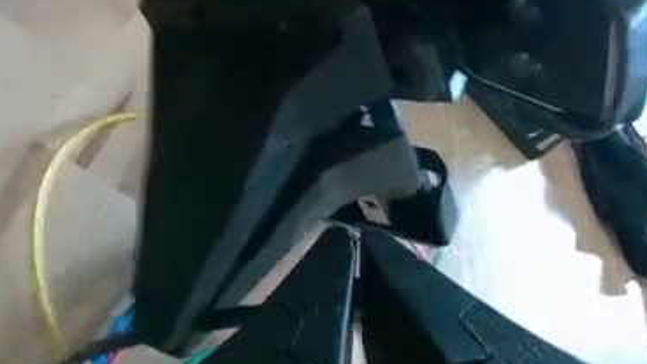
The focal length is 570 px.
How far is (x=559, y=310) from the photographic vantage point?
14.76 inches

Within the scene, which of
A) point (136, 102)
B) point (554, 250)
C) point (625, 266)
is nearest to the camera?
point (136, 102)

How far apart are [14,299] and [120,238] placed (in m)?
0.040

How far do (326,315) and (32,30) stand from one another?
0.196 m

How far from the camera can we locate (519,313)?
13.44 inches

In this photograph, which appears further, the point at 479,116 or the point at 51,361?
the point at 479,116

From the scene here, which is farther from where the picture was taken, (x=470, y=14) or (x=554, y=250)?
(x=554, y=250)

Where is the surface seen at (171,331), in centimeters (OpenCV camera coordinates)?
(-3.1, 3.0, 11.6)

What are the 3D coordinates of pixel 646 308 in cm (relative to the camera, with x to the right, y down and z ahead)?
(25.6, 10.0, 46.4)

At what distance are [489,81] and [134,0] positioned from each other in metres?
0.176

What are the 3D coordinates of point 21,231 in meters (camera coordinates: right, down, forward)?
(-0.095, 0.015, 0.175)

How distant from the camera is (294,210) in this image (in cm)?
13.1

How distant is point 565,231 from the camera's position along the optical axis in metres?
0.439

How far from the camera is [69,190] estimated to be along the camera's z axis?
192 millimetres

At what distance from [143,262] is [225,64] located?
4.7 cm

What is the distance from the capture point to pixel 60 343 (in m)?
0.168

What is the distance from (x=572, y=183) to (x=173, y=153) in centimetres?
44.4

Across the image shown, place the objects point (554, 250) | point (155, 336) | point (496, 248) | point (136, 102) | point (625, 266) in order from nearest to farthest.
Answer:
point (155, 336) < point (136, 102) < point (496, 248) < point (554, 250) < point (625, 266)

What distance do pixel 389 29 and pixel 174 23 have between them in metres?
0.050

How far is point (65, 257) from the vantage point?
0.180 m

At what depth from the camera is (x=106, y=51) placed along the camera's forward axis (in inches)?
9.11

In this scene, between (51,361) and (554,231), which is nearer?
(51,361)

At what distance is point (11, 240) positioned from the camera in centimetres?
17.2
